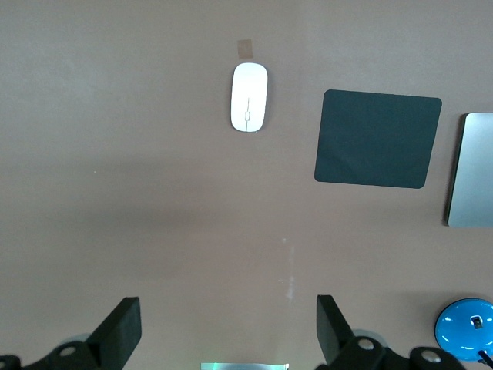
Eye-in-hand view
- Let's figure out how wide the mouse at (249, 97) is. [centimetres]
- The width across the mouse at (249, 97) works out to 6.0 centimetres.
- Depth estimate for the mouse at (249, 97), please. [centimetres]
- From the viewpoint of this photo, the mouse at (249, 97) is 50.8 centimetres away.
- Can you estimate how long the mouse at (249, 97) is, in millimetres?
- The estimate for the length of the mouse at (249, 97) is 114 millimetres.
